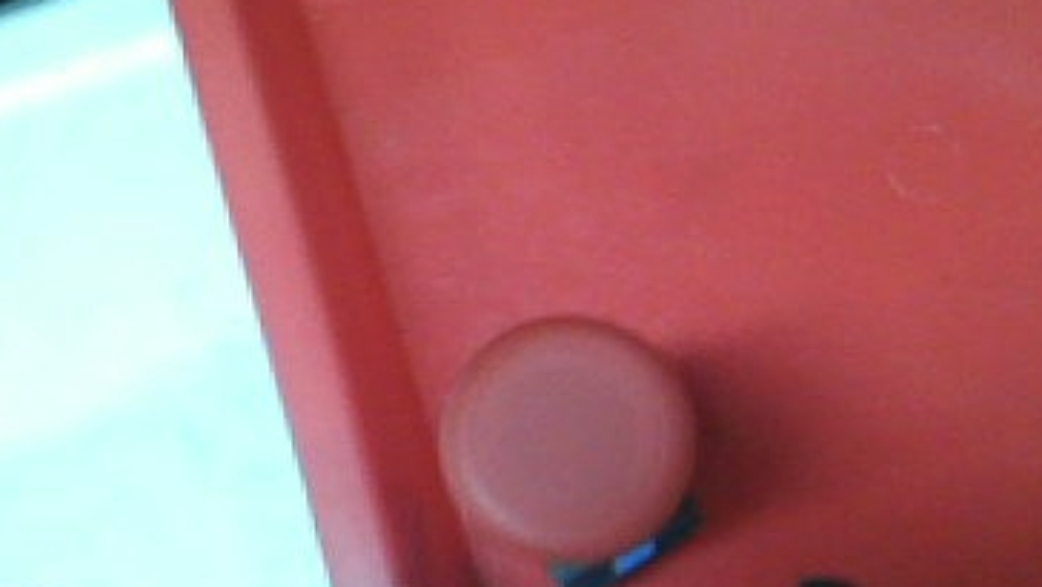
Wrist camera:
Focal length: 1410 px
Query: Compared to 2 cm, is the red button wider?
1) Yes
2) No
Result: 1
Query: Which lies at a shorter distance from the camera: the red plastic tray or the red button?
1) the red plastic tray
2) the red button
Result: 2
